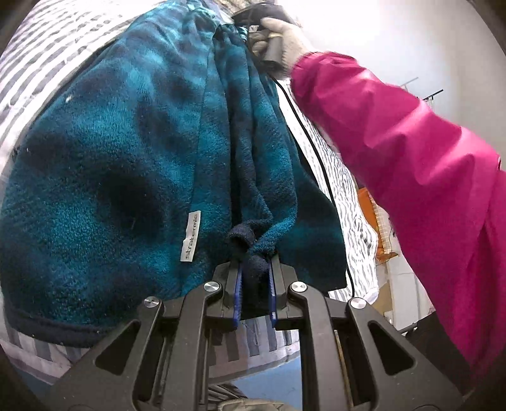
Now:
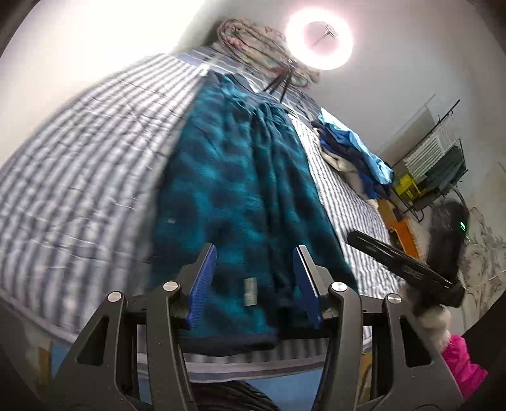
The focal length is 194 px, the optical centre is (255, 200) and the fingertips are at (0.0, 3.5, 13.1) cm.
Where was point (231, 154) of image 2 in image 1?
[188, 52]
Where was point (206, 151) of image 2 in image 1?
[155, 39]
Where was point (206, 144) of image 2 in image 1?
[155, 34]
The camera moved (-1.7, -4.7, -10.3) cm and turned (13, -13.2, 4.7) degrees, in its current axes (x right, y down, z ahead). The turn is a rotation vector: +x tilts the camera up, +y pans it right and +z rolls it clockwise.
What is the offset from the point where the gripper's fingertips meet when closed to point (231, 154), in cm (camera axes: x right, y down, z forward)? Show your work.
Same point in image 1: (188, 52)
Lens distortion: too large to triangulate
Estimated depth ≈ 31.9 cm
Right of the camera ≈ -4.0 cm
Down from the camera ≈ -7.9 cm
From the fingertips = (right, down, depth) - fingertips = (-4.0, -7.9, 31.9) - (0.0, 3.5, 13.1) = (-4.0, -11.4, 18.8) cm
Would closing now pinch that exact spot? no
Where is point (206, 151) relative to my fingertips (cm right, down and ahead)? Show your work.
Same point in image 1: (155, 39)
Lens distortion: too large to triangulate
Estimated depth ≈ 28.5 cm
Right of the camera ≈ -7.4 cm
Down from the camera ≈ -7.6 cm
From the fingertips = (right, down, depth) - fingertips = (-7.4, -7.6, 28.5) - (0.0, 3.5, 13.1) = (-7.4, -11.1, 15.4) cm
Would closing now pinch that exact spot? no
